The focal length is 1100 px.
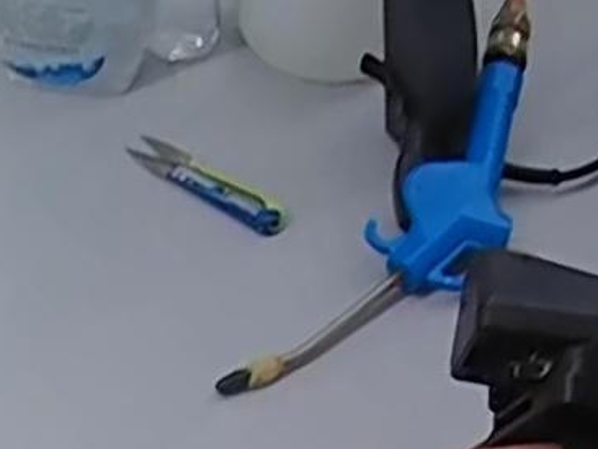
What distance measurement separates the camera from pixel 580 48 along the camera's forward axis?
74.8 cm

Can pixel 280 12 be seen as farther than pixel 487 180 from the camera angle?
Yes

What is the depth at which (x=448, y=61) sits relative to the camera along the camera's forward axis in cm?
57.1

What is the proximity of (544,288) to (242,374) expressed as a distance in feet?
0.727

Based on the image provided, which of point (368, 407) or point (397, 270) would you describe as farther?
point (368, 407)

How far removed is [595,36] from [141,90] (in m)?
0.297

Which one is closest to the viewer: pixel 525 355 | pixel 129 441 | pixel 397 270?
pixel 525 355

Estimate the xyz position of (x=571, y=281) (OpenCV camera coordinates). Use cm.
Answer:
(7.0, 1.5, 28.3)

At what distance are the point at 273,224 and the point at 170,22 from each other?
0.186 meters

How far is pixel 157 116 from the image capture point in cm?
66.2

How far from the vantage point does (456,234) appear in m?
0.529

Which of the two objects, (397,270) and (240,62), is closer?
(397,270)

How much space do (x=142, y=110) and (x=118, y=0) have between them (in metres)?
0.083

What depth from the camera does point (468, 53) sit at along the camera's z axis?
574 millimetres

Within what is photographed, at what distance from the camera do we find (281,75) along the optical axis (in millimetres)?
650

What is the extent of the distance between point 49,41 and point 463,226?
0.247 meters

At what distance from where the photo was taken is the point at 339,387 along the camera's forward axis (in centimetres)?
67.3

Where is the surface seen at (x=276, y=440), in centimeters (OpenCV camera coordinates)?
(-1.4, 14.2, 71.6)

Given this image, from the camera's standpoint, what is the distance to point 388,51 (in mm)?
577

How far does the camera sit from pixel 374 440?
2.252 ft

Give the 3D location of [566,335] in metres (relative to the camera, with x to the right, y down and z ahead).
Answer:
(0.065, 0.027, 0.268)

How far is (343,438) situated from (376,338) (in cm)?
8.9

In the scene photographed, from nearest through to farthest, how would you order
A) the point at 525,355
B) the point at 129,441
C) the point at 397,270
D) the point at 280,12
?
the point at 525,355 < the point at 397,270 < the point at 280,12 < the point at 129,441
